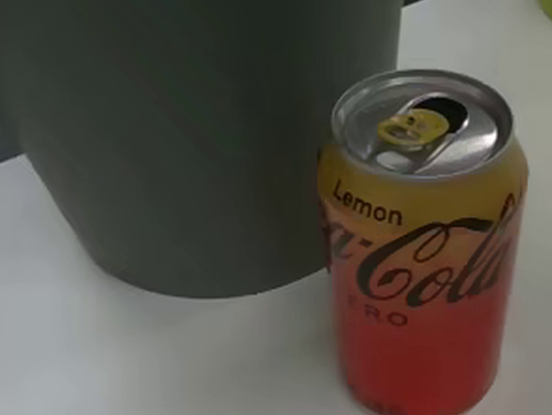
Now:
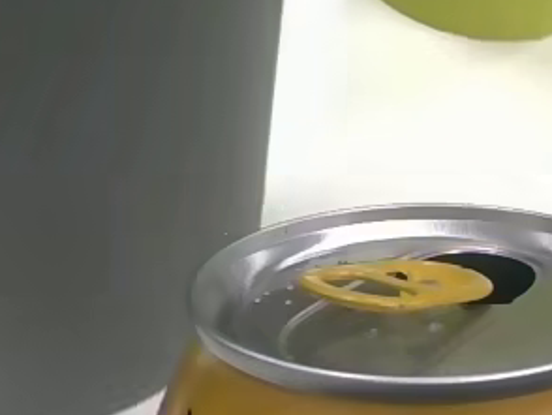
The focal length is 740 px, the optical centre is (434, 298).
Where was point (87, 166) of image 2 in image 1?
[217, 58]
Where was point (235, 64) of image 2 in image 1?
[340, 0]
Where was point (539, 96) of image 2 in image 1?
out of view
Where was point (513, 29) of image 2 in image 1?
out of view
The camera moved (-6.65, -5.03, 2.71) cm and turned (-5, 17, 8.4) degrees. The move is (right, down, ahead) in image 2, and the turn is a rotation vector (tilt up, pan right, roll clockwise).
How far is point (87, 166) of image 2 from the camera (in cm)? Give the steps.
Same point in image 1: (217, 58)
Lens distortion: small
Without the rotation = (217, 58) rotated by (5, -17, -8.4) degrees = (-113, -2)
Shift in x = -113 − 87 = -200 px
Pixels from centre = -113 − 434 = -547 px
Depth = (focal length × move right − pixels from centre × move ahead) / shift = (740 × (-6.65) − (-547) × 2.71) / (-200) = (-4921 − (-1482.37)) / (-200) = -3438.63 / (-200) = 17.2 cm
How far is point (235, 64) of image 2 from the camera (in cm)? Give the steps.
Same point in image 1: (340, 0)
Lens distortion: small
Without the rotation = (340, 0) rotated by (5, -17, -8.4) degrees = (36, -76)
Shift in x = 36 − 235 = -199 px
Pixels from centre = 36 − 434 = -398 px
Depth = (focal length × move right − pixels from centre × move ahead) / shift = (740 × (-6.65) − (-398) × 2.71) / (-199) = (-4921 − (-1078.58)) / (-199) = -3842.42 / (-199) = 19.3 cm
